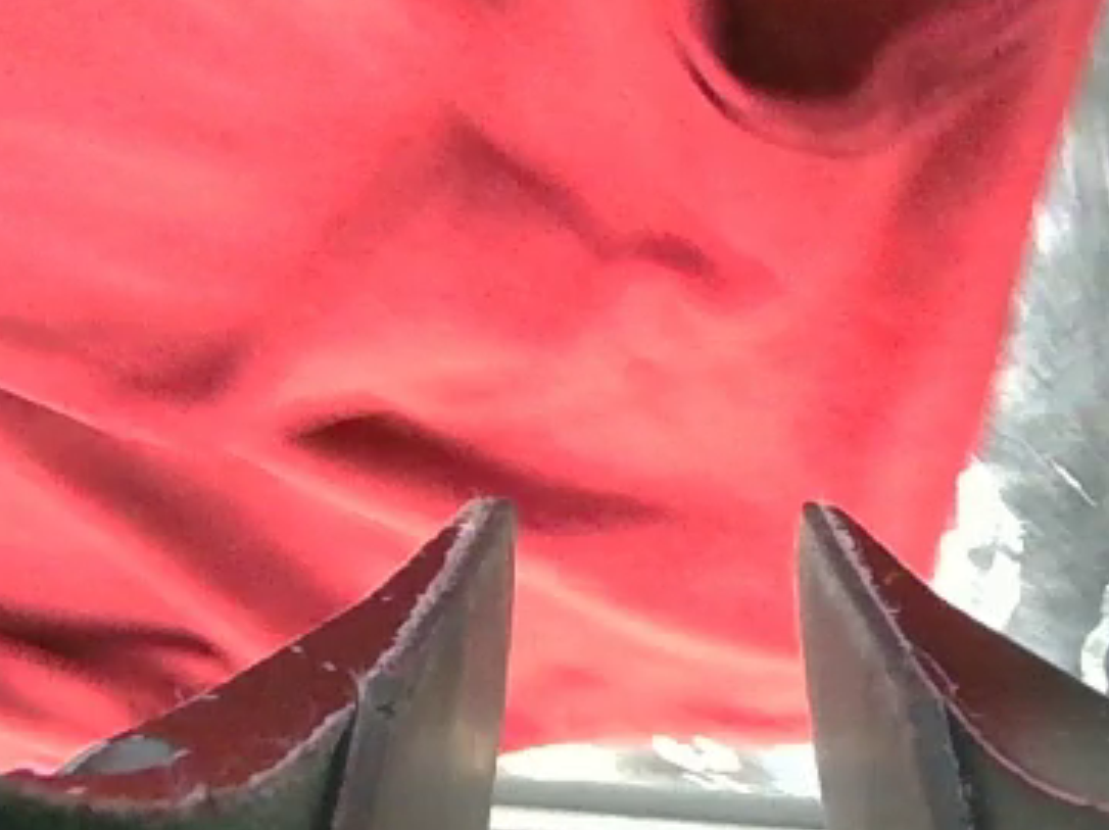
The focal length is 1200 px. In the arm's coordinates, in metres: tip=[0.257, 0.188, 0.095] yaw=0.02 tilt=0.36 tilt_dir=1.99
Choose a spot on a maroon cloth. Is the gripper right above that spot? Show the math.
Maroon cloth: at (289, 90)
Where the gripper would land: (726, 231)
Error right in the picture ≈ -0.084 m
Error up in the picture ≈ 0.025 m
Picture right, in the arm's axes = (cos(yaw), sin(yaw)) = (cos(0.02), sin(0.02)) = (1.000, 0.020)
Picture up, in the arm's axes = (-sin(yaw), cos(yaw)) = (-0.020, 1.000)
Move = error right × picture right + error up × picture up = -0.084 × (1.000, 0.020) + 0.025 × (-0.020, 1.000) = (-0.085, 0.023) m
Goal = tip + move = (0.257, 0.188) + (-0.085, 0.023) = (0.172, 0.211) m
Distance to move = √((-0.085)² + 0.023²) = 0.088 m
Lined up (within 0.02 m)? 0.088 ≥ 0.02, so no
